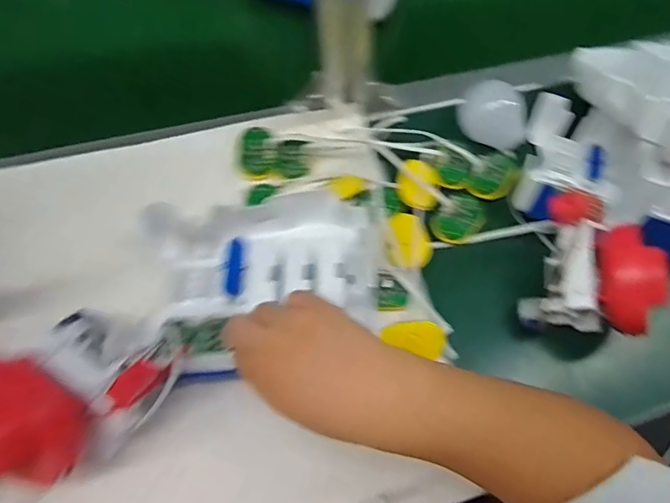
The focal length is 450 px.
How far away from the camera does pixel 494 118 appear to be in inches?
16.82

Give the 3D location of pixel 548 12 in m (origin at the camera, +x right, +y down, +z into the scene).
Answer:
(0.421, -0.468, 0.833)

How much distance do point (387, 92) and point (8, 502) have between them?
46.3cm

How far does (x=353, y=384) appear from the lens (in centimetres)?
28.1

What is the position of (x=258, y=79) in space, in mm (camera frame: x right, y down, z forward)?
(-115, -271, 729)

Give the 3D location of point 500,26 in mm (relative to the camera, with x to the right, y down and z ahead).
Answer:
(329, -445, 852)

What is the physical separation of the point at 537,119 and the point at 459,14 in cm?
51.9

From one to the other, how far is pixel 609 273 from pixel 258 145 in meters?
0.324

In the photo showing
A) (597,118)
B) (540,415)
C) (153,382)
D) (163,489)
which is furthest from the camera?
(597,118)

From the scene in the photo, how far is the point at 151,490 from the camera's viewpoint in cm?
35.9

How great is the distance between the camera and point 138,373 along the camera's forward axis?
300 mm

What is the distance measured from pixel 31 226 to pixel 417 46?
2.382ft

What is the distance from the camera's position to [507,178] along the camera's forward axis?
1.365 ft

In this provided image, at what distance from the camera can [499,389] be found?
11.05 inches

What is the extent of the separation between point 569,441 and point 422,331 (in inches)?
5.14

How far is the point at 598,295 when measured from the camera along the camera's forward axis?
1.018 ft

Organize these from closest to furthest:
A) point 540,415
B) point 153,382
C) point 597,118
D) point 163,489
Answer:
point 540,415 < point 153,382 < point 163,489 < point 597,118

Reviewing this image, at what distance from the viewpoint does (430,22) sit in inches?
33.86

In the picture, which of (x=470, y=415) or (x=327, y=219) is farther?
(x=327, y=219)

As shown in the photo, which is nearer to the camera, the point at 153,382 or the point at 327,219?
the point at 153,382

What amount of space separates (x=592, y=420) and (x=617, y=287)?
10.0 cm

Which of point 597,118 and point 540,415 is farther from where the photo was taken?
point 597,118

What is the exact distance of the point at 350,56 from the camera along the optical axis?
390 mm
